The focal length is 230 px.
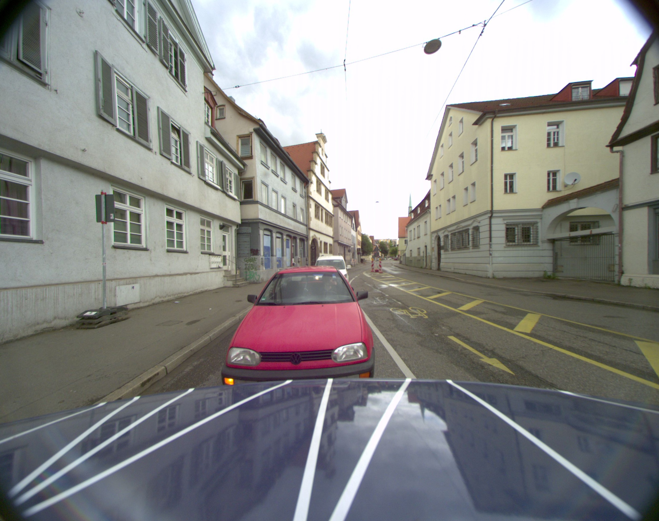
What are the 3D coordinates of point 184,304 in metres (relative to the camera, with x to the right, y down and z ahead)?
(-5.25, 1.47, 8.31)

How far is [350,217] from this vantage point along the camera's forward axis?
46589mm

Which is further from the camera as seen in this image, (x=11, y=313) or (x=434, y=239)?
(x=434, y=239)

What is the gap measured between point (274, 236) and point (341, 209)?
80.1 ft

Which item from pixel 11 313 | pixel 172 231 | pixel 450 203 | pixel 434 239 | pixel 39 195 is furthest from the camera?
pixel 434 239

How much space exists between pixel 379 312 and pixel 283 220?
511 inches

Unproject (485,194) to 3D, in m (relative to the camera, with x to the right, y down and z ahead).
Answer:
(10.53, -4.63, 15.77)

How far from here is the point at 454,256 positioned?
21305 millimetres

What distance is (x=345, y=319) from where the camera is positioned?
3045mm

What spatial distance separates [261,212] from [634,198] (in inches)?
712

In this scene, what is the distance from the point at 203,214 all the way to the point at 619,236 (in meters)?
18.9

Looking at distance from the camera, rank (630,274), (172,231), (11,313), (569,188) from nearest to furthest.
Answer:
(11,313) < (172,231) < (630,274) < (569,188)

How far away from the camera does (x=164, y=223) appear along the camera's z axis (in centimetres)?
818

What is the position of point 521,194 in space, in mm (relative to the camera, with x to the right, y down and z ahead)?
(12474, -4483, 15104)

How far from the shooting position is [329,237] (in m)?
32.0

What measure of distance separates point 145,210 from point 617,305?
15409mm

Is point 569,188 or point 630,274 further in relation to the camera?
point 569,188

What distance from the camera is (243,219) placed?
14261 mm

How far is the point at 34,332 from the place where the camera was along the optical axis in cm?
441

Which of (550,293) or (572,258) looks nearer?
(550,293)

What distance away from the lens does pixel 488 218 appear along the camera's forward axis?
15.7m

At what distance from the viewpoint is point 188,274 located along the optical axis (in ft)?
30.2

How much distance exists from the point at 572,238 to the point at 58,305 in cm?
2114
